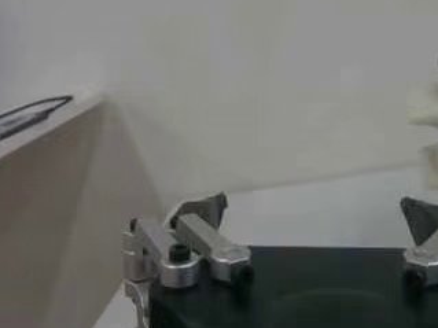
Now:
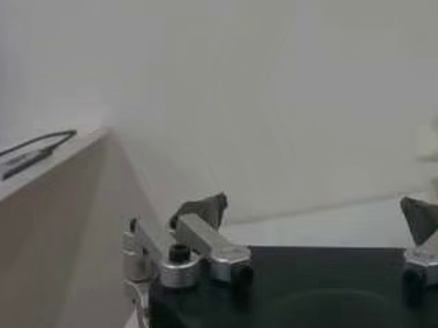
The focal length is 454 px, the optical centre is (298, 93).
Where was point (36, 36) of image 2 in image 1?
[33, 1]
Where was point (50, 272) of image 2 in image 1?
[47, 237]
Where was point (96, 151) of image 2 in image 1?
[94, 117]
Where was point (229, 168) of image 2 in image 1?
[226, 137]
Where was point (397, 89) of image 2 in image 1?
[395, 62]
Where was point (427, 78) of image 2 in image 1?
[425, 51]
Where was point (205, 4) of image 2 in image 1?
out of view
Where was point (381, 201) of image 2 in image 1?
[375, 172]
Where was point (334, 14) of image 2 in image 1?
out of view
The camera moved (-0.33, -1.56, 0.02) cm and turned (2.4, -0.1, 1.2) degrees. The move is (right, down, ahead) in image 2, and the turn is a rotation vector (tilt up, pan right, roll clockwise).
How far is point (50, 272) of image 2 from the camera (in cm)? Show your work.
Same point in image 1: (47, 237)
Lens distortion: small
Without the rotation = (47, 237) rotated by (-2.4, 0.1, -1.2) degrees = (48, 263)
Shift in y = 263 - 272 = -9 px, too small to triangulate
Estimated depth ~ 76.2 cm
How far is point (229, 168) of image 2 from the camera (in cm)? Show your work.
Same point in image 1: (226, 137)
Lens distortion: small
Without the rotation = (226, 137) rotated by (-2.4, 0.1, -1.2) degrees = (228, 158)
Shift in y = 158 - 168 = -10 px
Pixels from centre = 158 - 93 = 65 px
Depth = (focal length * move down - pixels from centre * move ahead) / shift = (454 * (-1.56) - 65 * 0.02) / (-10) = (-708.24 - 1.3) / (-10) = -709.54 / (-10) = 71.0 cm
